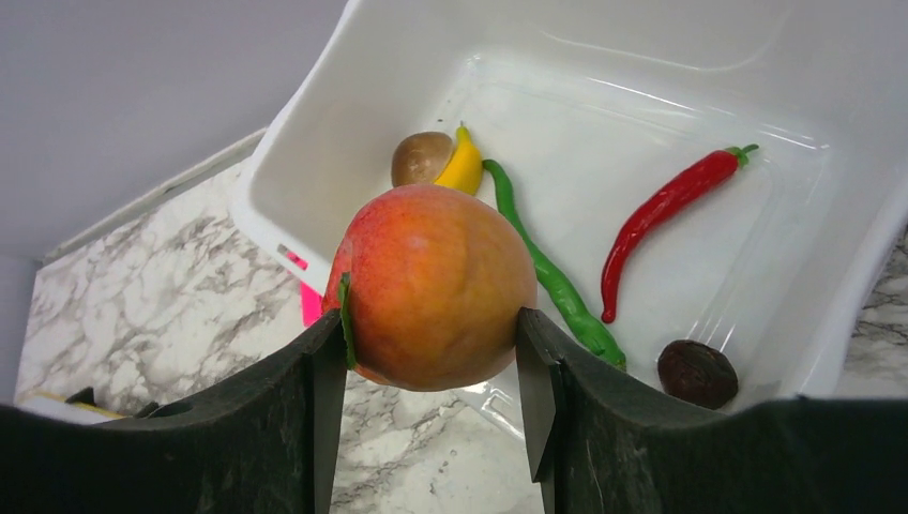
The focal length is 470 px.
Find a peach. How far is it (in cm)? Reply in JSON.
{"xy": [433, 256], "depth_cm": 12.8}
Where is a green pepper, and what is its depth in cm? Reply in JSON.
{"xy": [588, 329], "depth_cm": 35.9}
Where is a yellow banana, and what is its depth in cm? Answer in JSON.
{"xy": [462, 176], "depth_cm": 44.4}
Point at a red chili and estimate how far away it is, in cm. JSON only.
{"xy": [716, 166], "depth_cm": 35.4}
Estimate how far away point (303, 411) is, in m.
0.095
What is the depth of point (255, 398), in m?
0.077
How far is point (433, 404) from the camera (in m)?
0.423
